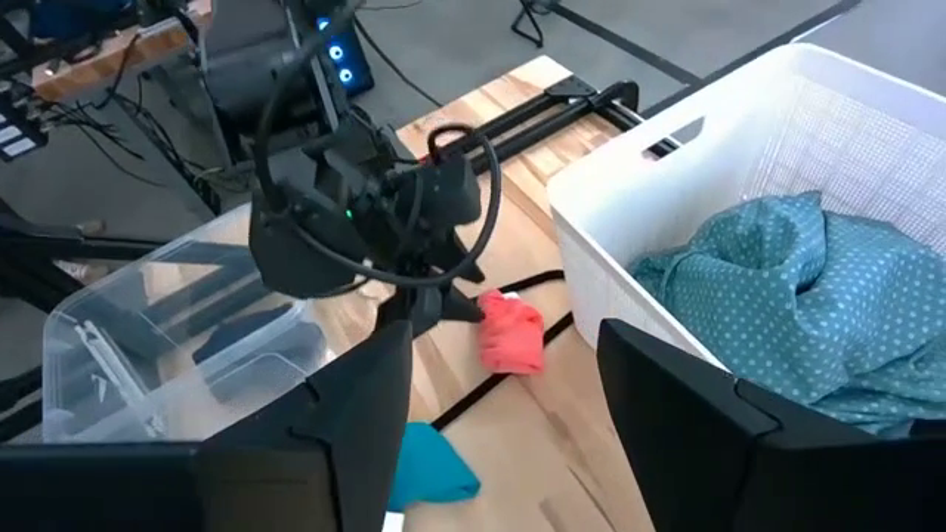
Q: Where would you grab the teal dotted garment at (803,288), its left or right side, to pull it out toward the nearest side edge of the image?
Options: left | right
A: right
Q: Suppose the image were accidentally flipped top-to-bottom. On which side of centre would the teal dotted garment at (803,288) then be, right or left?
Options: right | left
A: right
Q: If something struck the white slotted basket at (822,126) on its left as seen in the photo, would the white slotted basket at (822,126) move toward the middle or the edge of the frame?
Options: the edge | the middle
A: the edge
